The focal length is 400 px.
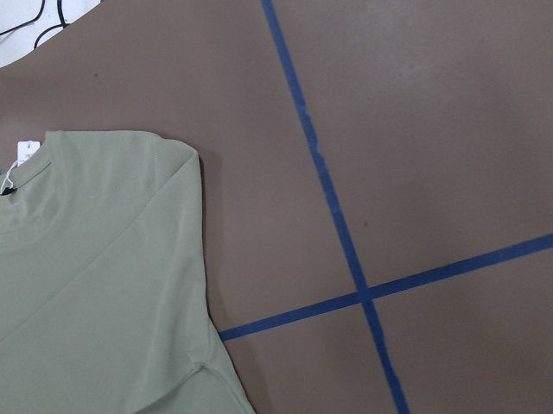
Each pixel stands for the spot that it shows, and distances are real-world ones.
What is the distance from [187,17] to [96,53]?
0.407ft

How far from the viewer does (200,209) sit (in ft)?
1.291

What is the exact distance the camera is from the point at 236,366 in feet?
1.252

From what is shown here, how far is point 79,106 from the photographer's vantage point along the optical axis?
468 mm

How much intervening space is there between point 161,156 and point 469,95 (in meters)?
0.292

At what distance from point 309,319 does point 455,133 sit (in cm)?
20.2

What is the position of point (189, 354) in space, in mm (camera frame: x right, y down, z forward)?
(-86, 146, 389)

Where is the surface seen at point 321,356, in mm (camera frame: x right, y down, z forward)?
(39, 134, 353)

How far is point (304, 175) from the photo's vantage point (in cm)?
36.8

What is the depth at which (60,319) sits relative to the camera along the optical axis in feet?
1.508

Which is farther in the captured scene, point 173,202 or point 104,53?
point 104,53

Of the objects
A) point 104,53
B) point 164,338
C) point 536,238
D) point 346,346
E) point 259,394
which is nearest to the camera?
point 536,238

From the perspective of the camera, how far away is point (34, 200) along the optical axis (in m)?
0.483

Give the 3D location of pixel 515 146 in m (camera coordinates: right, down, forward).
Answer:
(0.184, -0.046, 0.309)

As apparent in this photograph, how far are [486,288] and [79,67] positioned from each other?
484 mm

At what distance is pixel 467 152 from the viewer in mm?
320

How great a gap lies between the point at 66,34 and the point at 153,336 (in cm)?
37.2

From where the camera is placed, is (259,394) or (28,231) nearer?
(259,394)

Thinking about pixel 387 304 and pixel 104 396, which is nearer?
pixel 387 304

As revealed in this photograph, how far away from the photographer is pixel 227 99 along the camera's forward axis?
1.313ft

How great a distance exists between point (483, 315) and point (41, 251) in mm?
472

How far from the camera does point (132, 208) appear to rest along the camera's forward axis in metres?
0.433

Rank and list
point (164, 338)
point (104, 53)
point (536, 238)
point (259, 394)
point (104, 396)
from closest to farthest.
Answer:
point (536, 238), point (259, 394), point (164, 338), point (104, 396), point (104, 53)
